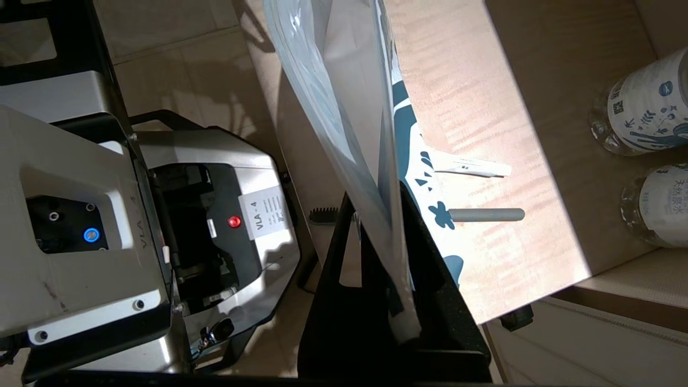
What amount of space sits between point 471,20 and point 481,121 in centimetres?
9.3

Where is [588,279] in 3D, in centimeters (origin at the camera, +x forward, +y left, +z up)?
(29.6, -20.8, -7.4)

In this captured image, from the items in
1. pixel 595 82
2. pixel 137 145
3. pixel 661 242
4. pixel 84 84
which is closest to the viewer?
pixel 661 242

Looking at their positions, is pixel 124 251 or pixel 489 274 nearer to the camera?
pixel 489 274

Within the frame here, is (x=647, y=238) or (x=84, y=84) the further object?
(x=84, y=84)

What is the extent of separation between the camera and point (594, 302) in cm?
27.7

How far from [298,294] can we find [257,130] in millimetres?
496

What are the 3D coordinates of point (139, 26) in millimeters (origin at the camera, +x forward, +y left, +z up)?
(1041, 624, 503)

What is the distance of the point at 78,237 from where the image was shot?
15.59 inches

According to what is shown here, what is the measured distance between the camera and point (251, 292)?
753 mm

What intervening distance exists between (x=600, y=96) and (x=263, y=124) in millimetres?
889

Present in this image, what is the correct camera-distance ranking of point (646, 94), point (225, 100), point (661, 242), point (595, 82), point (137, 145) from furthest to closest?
point (225, 100)
point (137, 145)
point (595, 82)
point (661, 242)
point (646, 94)

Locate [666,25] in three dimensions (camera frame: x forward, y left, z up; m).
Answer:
(0.315, -0.291, 0.152)

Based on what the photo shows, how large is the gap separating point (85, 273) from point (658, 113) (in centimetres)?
43.8

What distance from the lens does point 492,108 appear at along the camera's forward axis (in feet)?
1.00

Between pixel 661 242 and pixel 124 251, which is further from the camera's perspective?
pixel 124 251

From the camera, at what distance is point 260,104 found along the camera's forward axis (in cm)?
105.4

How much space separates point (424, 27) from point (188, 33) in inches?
38.77

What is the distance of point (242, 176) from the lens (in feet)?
2.54

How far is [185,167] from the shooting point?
78.3 cm

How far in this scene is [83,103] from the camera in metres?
0.39

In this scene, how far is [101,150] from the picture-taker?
13.69 inches

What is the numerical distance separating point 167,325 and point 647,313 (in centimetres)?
43.8
